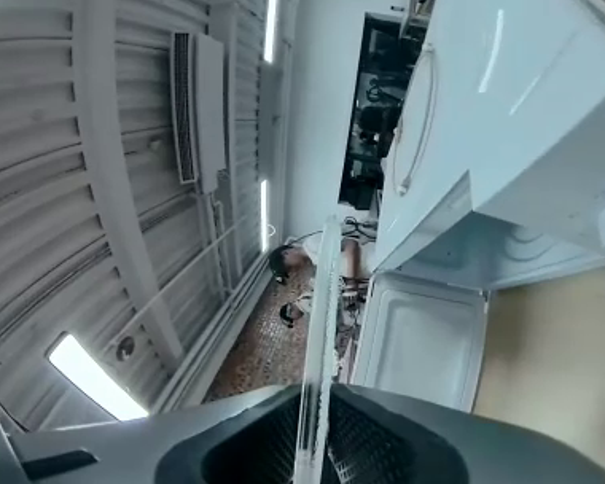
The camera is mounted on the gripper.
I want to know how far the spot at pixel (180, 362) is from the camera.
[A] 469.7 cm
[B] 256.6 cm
[B]

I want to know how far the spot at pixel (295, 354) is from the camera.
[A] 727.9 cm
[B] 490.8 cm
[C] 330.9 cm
[C]

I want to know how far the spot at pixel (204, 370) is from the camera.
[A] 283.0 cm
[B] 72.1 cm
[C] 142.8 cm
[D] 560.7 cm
[A]

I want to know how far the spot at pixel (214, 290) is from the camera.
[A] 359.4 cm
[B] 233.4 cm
[A]

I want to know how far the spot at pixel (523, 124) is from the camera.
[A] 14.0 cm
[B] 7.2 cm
[B]

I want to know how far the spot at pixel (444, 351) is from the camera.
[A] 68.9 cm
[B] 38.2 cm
[B]

